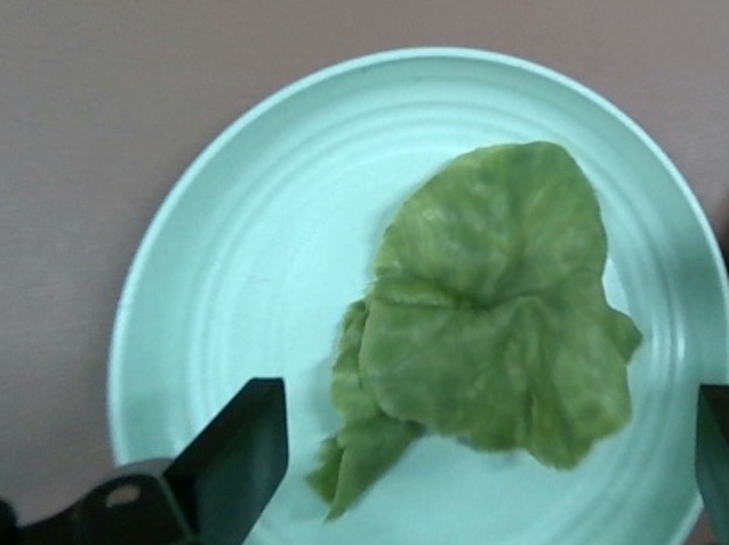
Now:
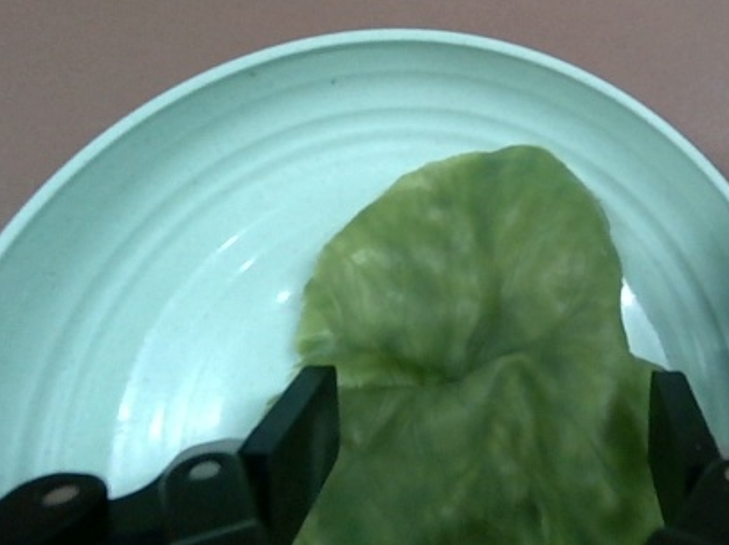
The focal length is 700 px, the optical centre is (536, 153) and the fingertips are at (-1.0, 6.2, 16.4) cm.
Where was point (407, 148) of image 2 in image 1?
[463, 133]
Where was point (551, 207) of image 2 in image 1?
[565, 195]
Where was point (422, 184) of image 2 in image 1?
[472, 164]
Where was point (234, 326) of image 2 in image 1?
[329, 249]
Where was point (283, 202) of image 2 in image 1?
[369, 162]
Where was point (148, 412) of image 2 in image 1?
[265, 302]
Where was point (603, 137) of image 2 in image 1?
[607, 145]
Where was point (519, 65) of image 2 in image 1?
[554, 85]
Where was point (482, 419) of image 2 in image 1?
[503, 336]
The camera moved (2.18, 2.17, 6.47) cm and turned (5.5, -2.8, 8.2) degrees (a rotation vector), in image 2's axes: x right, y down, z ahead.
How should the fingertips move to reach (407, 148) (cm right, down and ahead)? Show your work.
In image 1: (463, 133)
Lens distortion: small
Without the rotation = (463, 133) rotated by (-5.5, 2.8, -8.2) degrees = (500, 208)
Disparity in x = 500 - 407 = 93 px
Pixels from centre = 500 - 536 = -36 px
Depth = (focal length · move right - pixels from centre · move ahead) / disparity = (700 · 2.18 - (-36) · 6.47) / 93 = (1526 - (-232.92)) / 93 = 1758.92 / 93 = 18.9 cm
Right of the camera = (x - centre x) · depth / focal length = (407 - 536) · 18.9 / 700 = -3.5 cm
Down from the camera = (y - centre y) · depth / focal length = (148 - 153) · 18.9 / 700 = -0.1 cm
From the fingertips = (right, down, depth) - fingertips = (-3.5, -0.1, 18.9) - (-1.0, 6.2, 16.4) = (-2.5, -6.3, 2.5) cm
Between the fingers? no
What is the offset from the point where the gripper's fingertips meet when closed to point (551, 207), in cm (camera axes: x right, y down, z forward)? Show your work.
In image 1: (565, 195)
Lens distortion: small
Without the rotation = (565, 195) rotated by (-5.5, 2.8, -8.2) degrees = (610, 256)
Disparity in x = 610 - 551 = 59 px
Pixels from centre = 610 - 536 = 74 px
Depth = (focal length · move right - pixels from centre · move ahead) / disparity = (700 · 2.18 - 74 · 6.47) / 59 = (1526 - 478.78) / 59 = 1047.22 / 59 = 17.7 cm
Right of the camera = (x - centre x) · depth / focal length = (551 - 536) · 17.7 / 700 = 0.4 cm
Down from the camera = (y - centre y) · depth / focal length = (207 - 153) · 17.7 / 700 = 1.4 cm
From the fingertips = (right, down, depth) - fingertips = (0.4, 1.4, 17.7) - (-1.0, 6.2, 16.4) = (1.4, -4.8, 1.3) cm
Between the fingers? no
